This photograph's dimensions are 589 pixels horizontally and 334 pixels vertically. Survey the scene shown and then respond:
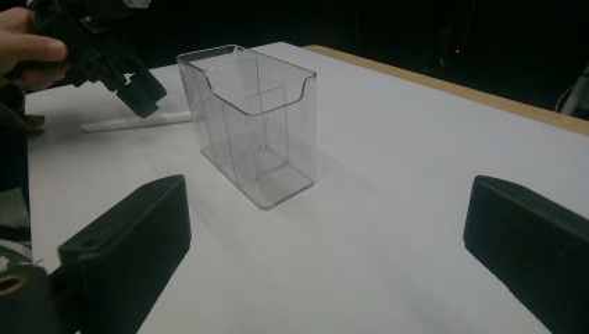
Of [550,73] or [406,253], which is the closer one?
[406,253]

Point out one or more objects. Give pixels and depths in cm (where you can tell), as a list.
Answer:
- clear box (250, 125)
- pen (131, 121): 37.5 cm

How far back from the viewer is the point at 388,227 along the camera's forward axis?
0.771 feet

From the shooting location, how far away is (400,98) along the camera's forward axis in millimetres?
439

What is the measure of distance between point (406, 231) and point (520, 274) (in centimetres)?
16.5

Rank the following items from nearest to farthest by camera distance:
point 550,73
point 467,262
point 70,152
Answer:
point 467,262
point 70,152
point 550,73

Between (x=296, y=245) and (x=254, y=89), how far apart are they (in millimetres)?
150

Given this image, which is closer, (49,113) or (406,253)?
(406,253)

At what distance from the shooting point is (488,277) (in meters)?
0.20

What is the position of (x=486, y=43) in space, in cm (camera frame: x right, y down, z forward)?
(125.5, -79.9, 195.0)

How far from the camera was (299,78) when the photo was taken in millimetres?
237

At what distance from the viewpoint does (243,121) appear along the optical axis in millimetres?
206

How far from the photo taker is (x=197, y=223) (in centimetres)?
24.1

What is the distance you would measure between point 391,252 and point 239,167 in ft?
0.43

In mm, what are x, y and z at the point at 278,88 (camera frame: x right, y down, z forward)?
(-13, -67, 257)

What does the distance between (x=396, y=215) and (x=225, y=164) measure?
0.15 m

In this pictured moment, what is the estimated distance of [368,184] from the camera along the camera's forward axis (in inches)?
11.01

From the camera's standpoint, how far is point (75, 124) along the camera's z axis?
389 mm
